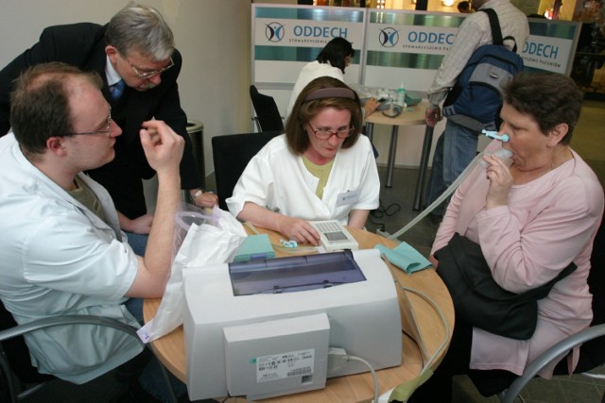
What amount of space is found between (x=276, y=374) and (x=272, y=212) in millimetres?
864

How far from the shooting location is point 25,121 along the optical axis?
1.04 metres

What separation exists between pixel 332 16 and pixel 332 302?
3.66m

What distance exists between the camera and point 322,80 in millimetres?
1634

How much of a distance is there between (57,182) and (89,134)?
170 mm

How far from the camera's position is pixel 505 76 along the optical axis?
8.47 ft

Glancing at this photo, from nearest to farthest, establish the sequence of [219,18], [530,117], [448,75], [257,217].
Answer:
[530,117] → [257,217] → [448,75] → [219,18]

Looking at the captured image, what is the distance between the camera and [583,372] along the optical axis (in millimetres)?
1300

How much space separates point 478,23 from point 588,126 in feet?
16.2

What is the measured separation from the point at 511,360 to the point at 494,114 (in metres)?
1.87

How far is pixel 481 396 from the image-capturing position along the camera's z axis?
181cm

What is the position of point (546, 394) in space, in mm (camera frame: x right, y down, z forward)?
(1047, 830, 1841)

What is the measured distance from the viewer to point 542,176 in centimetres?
125

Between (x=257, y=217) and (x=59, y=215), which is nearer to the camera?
(x=59, y=215)

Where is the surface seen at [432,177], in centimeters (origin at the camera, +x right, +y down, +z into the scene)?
(105, -19, 348)

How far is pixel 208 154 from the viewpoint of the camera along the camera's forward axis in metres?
4.04

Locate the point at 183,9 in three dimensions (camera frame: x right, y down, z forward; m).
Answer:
(-0.89, -1.45, 3.24)

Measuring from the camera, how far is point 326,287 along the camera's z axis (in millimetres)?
813

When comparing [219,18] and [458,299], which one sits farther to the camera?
[219,18]

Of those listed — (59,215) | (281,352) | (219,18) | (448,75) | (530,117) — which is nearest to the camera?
(281,352)

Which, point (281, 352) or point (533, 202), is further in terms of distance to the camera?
point (533, 202)

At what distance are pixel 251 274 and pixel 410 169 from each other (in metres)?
3.99

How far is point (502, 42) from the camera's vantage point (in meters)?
2.68
